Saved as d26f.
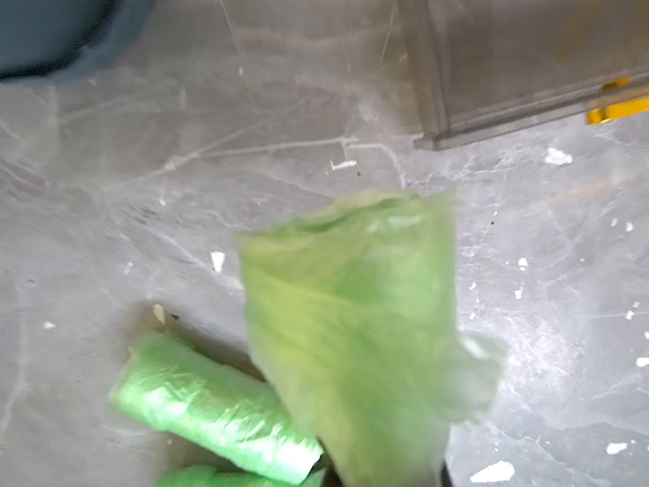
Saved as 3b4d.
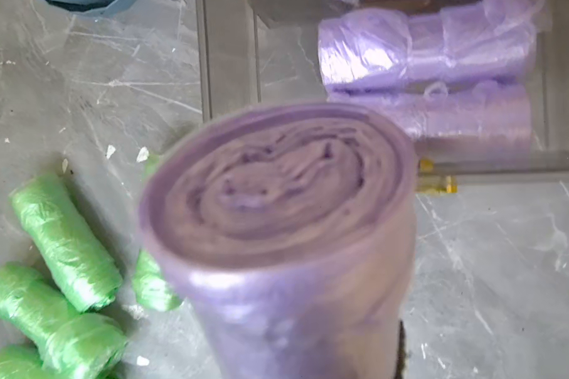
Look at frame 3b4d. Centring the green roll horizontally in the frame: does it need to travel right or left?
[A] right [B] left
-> A
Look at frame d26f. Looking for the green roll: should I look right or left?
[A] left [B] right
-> A
